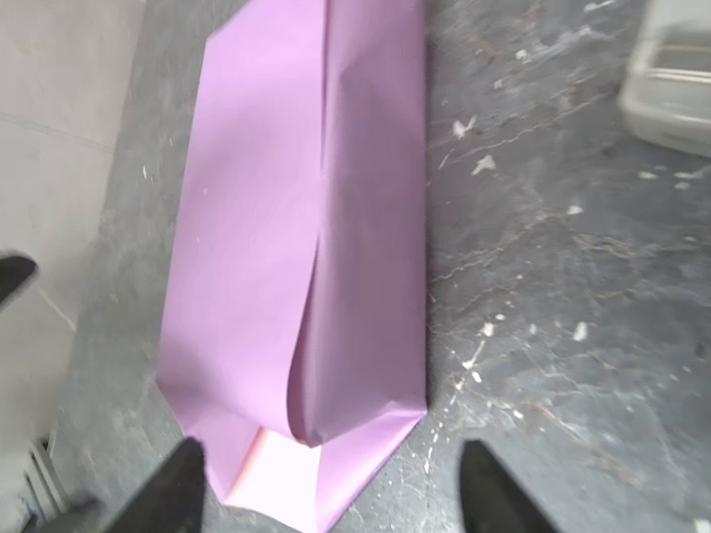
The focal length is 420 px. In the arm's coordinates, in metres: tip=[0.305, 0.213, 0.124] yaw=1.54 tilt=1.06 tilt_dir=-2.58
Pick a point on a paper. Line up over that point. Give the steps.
Paper: pixel (279, 196)
Where the gripper would land: (527, 421)
Gap right in the image ~ -0.061 m
Gap up in the image ~ 0.085 m
Image right, in the arm's axes = (cos(yaw), sin(yaw)) = (cos(1.54), sin(1.54)) = (0.031, 1.000)
Image up, in the arm's axes = (-sin(yaw), cos(yaw)) = (-1.000, 0.031)
Move = gap right * image right + gap up * image up = -0.061 * (0.031, 1.000) + 0.085 * (-1.000, 0.031) = (-0.087, -0.058) m
Target = tip + move = (0.305, 0.213) + (-0.087, -0.058) = (0.218, 0.155) m
Length of the move = sqrt((-0.087)**2 + (-0.058)**2) = 0.105 m
Lined up before the move (within 0.02 m)? 0.105 >= 0.02, so no
